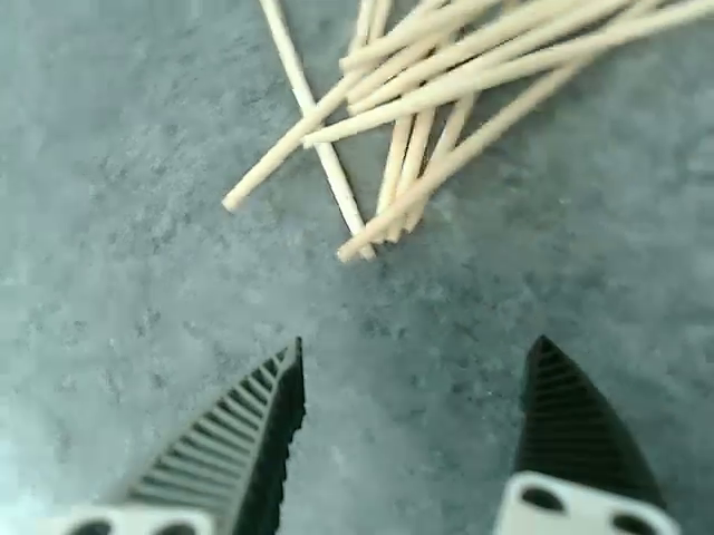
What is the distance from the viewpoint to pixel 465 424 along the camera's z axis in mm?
136

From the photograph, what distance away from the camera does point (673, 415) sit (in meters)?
0.12

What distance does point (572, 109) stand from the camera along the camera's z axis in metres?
0.14

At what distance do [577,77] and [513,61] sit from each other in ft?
0.06

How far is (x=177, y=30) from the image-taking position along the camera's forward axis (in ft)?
0.62

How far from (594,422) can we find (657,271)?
62mm

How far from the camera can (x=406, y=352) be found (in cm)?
14.2

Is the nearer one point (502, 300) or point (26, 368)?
point (502, 300)

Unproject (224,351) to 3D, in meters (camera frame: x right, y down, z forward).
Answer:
(-0.039, 0.028, 0.161)

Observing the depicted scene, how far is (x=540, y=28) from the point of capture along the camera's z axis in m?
0.15

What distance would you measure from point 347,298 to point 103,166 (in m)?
0.11

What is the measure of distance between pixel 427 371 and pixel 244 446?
65 mm

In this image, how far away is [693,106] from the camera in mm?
138

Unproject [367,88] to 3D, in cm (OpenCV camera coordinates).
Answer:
(0.6, -5.4, 15.8)

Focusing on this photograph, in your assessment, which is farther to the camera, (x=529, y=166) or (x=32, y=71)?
(x=32, y=71)

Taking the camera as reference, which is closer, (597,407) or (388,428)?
(597,407)

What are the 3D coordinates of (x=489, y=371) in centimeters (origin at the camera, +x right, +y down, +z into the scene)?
(3.8, 2.9, 13.6)

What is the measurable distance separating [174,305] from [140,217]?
36 millimetres

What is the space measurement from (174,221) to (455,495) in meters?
0.12

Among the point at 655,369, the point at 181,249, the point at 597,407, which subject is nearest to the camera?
the point at 597,407

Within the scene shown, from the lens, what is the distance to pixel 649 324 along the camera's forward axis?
131mm

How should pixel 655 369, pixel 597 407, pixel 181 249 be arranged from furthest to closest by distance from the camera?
pixel 181 249
pixel 655 369
pixel 597 407

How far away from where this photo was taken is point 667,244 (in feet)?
0.44
